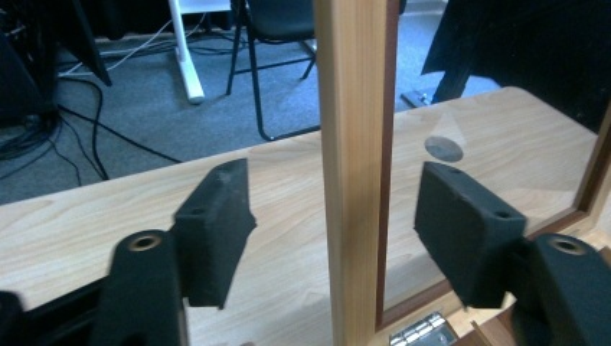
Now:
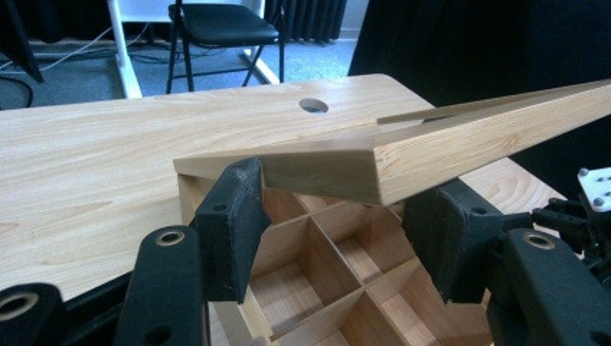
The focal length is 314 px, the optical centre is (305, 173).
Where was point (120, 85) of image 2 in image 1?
[181, 81]
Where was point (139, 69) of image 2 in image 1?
[198, 63]
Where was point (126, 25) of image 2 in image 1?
[184, 17]
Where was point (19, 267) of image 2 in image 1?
out of view
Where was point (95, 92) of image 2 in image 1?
[158, 91]
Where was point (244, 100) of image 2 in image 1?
hidden
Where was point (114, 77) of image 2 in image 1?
[175, 72]
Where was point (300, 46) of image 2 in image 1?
hidden
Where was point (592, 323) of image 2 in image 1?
on the gripper
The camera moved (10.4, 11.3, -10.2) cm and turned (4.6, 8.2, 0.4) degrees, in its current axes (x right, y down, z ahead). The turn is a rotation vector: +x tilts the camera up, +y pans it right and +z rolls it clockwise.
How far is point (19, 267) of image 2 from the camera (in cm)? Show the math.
In image 1: out of view, so can't triangulate
Depth ≈ 24.7 cm
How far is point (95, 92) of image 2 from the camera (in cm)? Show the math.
In image 1: (158, 91)
Lens distortion: small
With the camera's turn undone = (158, 91) rotated by (-4.6, -8.2, -0.4) degrees = (102, 113)
Disparity in y = 113 - 92 = 21 px
Pixels from centre = 113 - 173 = -60 px
Depth = (focal length * move down - pixels from centre * move ahead) / disparity = (314 * 11.3 - (-60) * (-10.2)) / 21 = (3548.2 - 612) / 21 = 2936.2 / 21 = 139.8 cm
